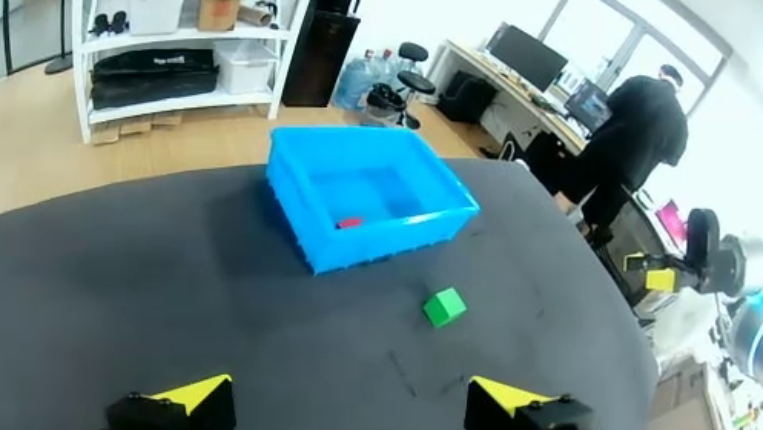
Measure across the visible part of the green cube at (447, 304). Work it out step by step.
Physical size: about 4.4 cm
Edge pixels: (427, 317), (461, 296)
Size in pixels = sqrt((461 - 427)^2 + (317 - 296)^2) = 40 px
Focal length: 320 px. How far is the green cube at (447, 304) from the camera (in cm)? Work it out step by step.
Depth = focal length * physical size / size in pixels = 320 * 4.4 / 40 = 35.2 cm
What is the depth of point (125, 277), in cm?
25.5
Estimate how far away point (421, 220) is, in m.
0.330
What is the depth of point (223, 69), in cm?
144.1
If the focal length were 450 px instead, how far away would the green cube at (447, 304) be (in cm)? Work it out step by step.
Depth = focal length * physical size / size in pixels = 450 * 4.4 / 40 = 49.5 cm
